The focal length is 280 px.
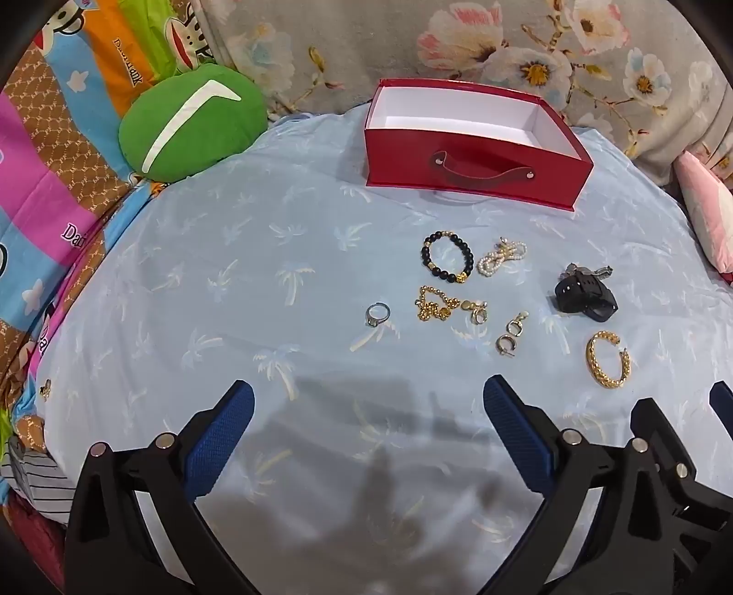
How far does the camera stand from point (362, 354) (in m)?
0.227

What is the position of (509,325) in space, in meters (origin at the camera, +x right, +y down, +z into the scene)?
(0.128, 0.026, 0.230)

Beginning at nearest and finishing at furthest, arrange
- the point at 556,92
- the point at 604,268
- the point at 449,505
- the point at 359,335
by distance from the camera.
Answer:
1. the point at 449,505
2. the point at 359,335
3. the point at 604,268
4. the point at 556,92

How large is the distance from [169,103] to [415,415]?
72.2 centimetres

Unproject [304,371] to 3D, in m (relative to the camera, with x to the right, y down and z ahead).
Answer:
(-0.050, 0.060, 0.220)

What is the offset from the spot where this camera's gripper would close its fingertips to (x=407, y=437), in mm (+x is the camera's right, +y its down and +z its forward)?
(29, 66, 53)

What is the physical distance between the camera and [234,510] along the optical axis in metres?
0.149

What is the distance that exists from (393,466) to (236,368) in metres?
0.154

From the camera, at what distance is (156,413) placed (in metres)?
0.194

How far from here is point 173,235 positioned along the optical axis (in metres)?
0.353

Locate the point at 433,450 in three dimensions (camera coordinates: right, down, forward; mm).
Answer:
(47, 109, 176)

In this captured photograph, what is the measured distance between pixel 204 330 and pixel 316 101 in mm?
588

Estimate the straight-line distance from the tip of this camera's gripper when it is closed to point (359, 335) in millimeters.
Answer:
108

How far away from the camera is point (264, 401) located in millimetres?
205

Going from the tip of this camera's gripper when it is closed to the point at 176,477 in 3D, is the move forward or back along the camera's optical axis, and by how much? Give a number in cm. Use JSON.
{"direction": "back", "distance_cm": 8.1}

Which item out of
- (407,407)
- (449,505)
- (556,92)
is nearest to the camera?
(449,505)

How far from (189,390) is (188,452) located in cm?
19.0

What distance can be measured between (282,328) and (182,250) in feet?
0.719

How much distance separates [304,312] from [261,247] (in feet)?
0.379

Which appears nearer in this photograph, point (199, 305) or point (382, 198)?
point (199, 305)

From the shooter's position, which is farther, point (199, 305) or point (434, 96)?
point (434, 96)

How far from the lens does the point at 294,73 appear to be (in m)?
0.479

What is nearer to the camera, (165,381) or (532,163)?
(165,381)

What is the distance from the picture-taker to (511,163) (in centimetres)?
30.5

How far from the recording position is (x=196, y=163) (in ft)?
1.571

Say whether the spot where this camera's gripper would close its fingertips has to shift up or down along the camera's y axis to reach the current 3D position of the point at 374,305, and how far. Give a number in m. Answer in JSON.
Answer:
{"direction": "up", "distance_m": 0.027}

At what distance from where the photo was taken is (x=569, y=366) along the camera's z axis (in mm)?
200
